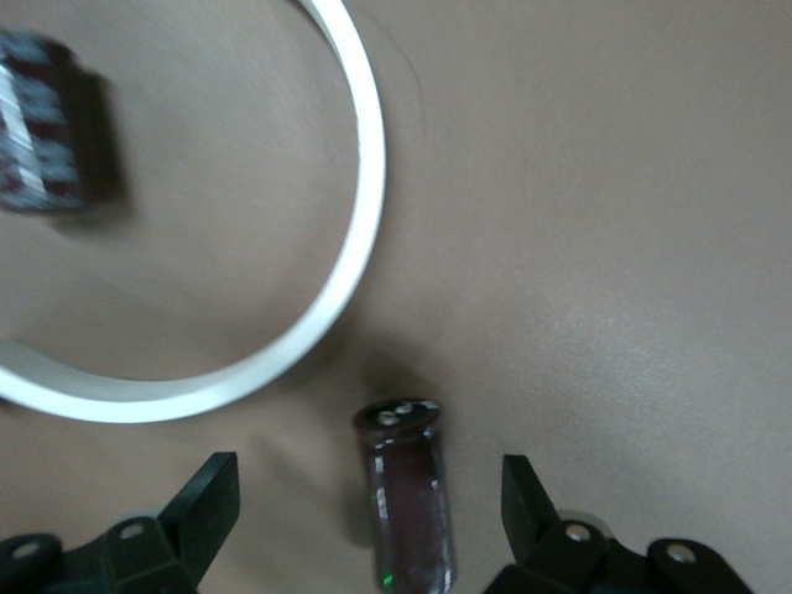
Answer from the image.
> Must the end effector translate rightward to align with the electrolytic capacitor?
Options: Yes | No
Yes
